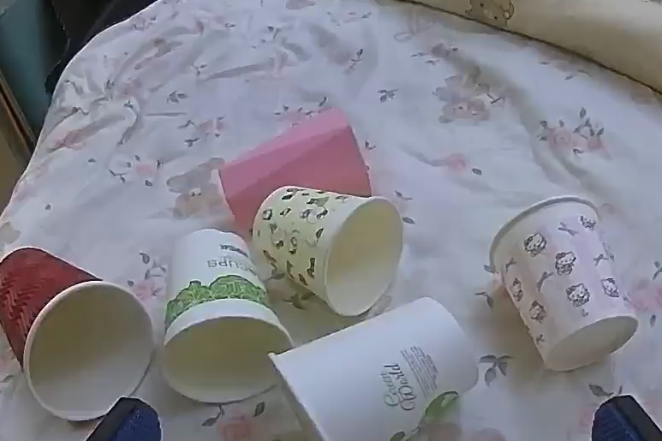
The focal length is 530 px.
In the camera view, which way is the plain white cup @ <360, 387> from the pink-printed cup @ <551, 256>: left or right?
Left.
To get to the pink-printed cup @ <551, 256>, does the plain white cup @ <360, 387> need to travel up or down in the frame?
Up.
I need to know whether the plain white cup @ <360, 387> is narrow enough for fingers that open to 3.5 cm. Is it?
No.
